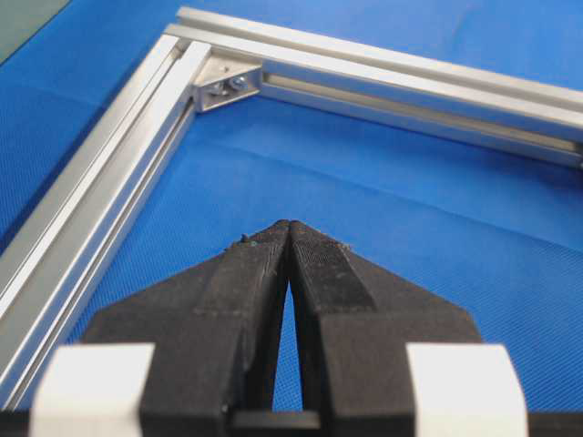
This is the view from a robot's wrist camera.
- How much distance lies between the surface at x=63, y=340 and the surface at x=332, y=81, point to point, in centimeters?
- Approx. 19.5 cm
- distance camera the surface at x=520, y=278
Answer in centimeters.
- Approx. 26.9 cm
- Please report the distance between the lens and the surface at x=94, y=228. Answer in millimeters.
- Approx. 249 mm
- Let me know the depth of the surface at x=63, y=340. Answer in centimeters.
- Approx. 23.6 cm
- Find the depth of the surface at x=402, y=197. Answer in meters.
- Approx. 0.297 m
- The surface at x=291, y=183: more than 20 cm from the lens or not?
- Yes
